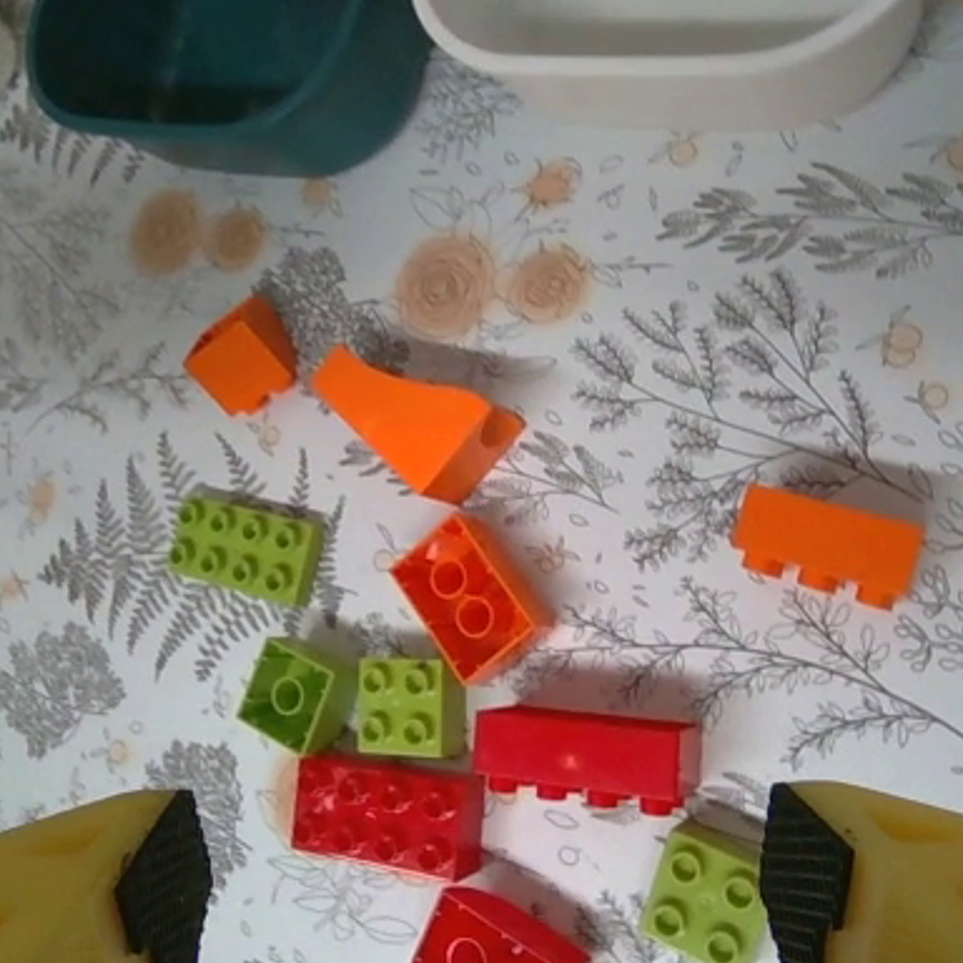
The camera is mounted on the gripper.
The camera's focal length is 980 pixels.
Question: For this image, determine the depth of the red bricks located at x=387, y=816.
Answer: approx. 12.6 in

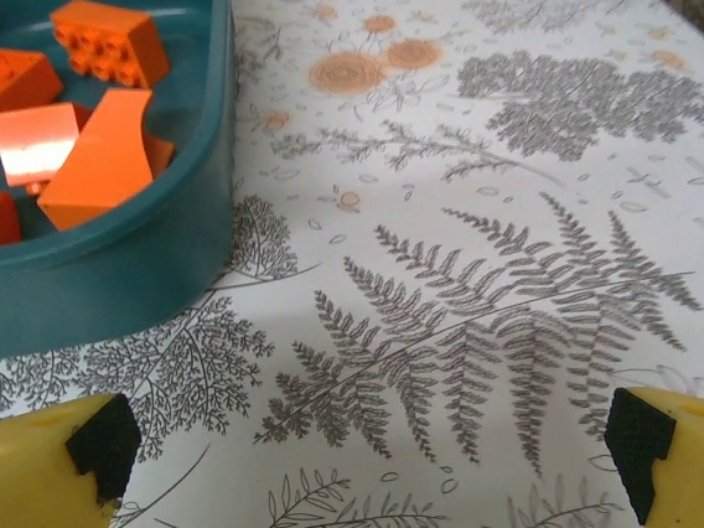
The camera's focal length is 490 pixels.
Question: For this image, determine the depth of the orange legos located at x=73, y=119.
Answer: approx. 7.6 in

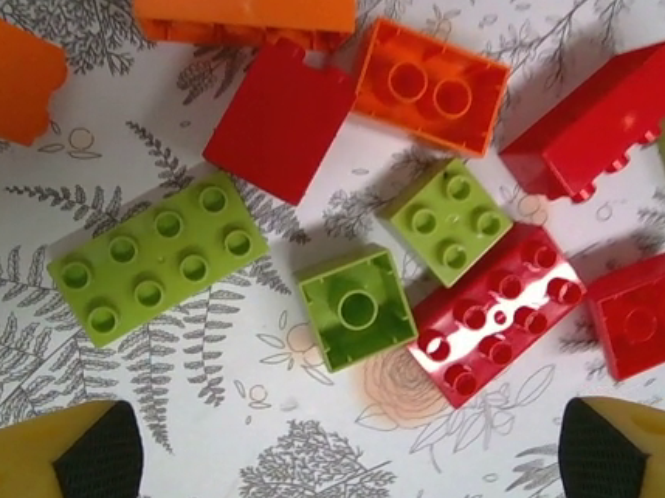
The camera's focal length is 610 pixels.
Question: For this image, determine the depth of the red brick located at x=496, y=314.
Answer: approx. 8.1 in

